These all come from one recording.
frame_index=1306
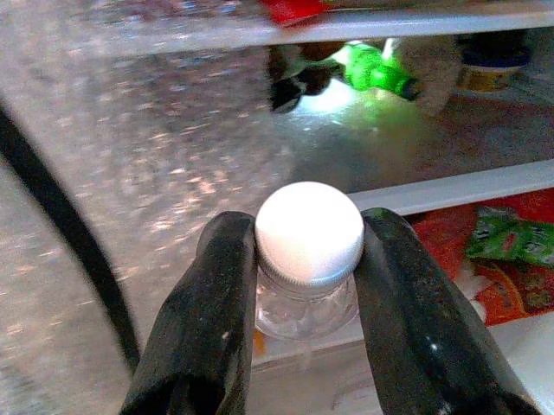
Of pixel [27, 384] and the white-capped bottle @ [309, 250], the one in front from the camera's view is the white-capped bottle @ [309, 250].
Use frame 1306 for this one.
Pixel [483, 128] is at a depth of 17.9 inches.
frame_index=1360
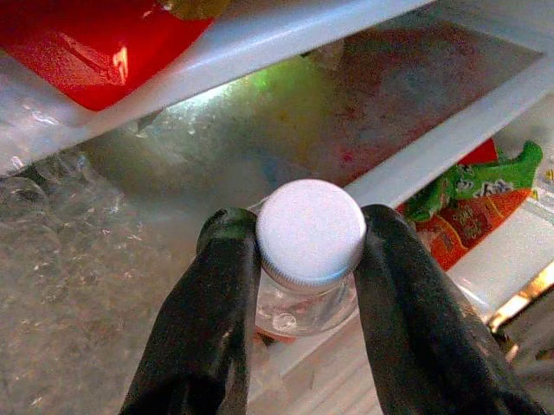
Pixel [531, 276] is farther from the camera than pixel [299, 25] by 19.3 inches.
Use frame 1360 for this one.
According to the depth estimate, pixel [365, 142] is 12.3 inches from the camera.
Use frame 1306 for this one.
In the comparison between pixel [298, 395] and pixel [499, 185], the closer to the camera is pixel [499, 185].
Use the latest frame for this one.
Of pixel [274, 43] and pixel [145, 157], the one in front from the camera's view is pixel [274, 43].
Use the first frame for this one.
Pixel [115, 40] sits 6.2 inches from the camera.
